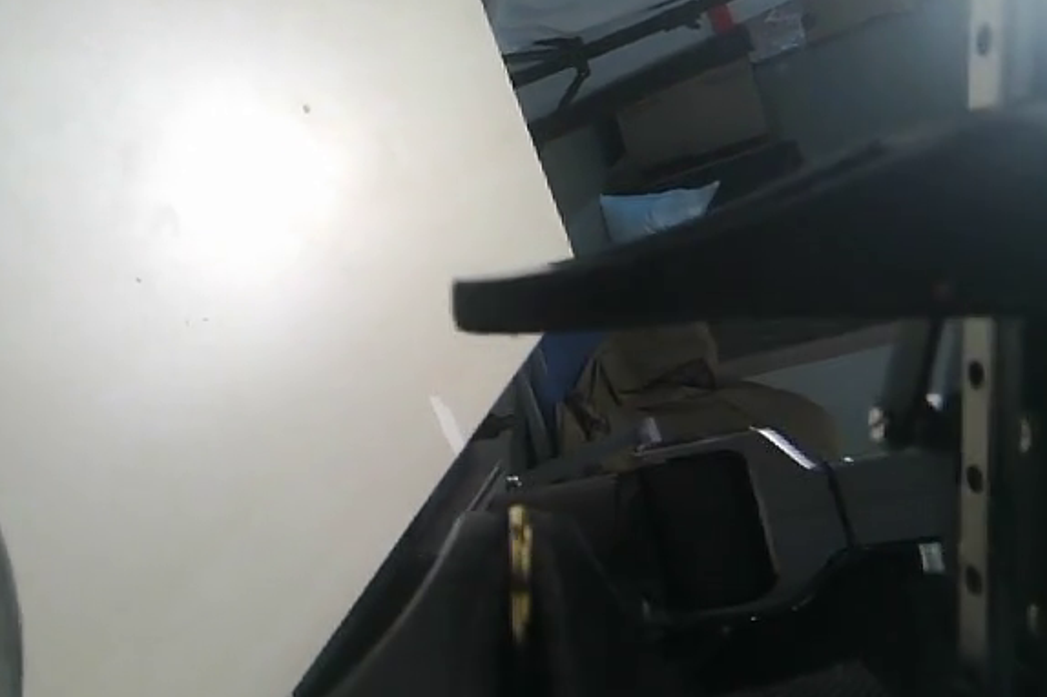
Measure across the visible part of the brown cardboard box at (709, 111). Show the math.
Real size ≈ 52.3 cm
Endpoints: (624, 138), (760, 95)
Size in pixels = √((760 - 624)² + (138 - 95)²) = 143 px
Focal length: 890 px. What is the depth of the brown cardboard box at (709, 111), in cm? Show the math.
Distance = focal length × real size / size in pixels = 890 × 52.3 / 143 = 325.5 cm
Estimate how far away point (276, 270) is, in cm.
44.5
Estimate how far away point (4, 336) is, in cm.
30.1
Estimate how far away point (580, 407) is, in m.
1.394
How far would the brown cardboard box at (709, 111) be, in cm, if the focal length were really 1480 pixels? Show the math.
Distance = focal length × real size / size in pixels = 1480 × 52.3 / 143 = 541.3 cm
